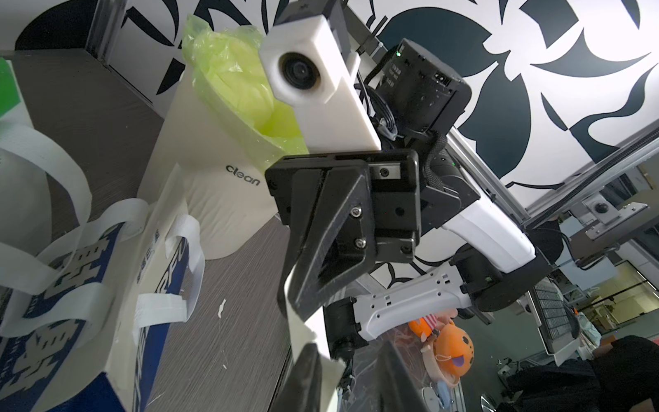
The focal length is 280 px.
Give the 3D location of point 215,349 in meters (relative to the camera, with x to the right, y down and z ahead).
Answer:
(-0.184, 0.218, 0.464)

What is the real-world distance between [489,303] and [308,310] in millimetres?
382

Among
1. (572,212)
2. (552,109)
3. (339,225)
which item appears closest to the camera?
(339,225)

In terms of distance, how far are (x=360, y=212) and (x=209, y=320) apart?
1.418ft

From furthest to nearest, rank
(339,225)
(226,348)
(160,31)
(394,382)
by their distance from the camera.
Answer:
(160,31)
(226,348)
(339,225)
(394,382)

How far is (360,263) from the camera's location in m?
0.16

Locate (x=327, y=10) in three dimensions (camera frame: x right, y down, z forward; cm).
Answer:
(-0.1, -8.1, 12.2)

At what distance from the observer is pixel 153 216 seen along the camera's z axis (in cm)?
24.9

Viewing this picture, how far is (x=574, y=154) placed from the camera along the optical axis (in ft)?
1.92

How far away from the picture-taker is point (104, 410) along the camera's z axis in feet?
0.66

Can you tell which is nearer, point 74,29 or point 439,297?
point 439,297

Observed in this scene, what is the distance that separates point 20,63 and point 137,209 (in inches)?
20.50

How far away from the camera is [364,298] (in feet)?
1.65

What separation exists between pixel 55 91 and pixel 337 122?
2.168 feet

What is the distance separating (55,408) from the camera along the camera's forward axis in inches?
7.34

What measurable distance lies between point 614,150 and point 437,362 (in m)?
0.63

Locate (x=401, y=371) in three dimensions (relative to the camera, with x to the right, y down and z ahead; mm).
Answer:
(20, 44, 78)

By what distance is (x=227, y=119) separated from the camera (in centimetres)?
34.4

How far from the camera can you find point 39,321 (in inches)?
8.30

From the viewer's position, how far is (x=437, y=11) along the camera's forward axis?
20.63 inches

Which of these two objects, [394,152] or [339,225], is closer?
[339,225]

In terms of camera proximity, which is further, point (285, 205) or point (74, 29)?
point (74, 29)

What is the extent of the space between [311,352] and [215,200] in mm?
383
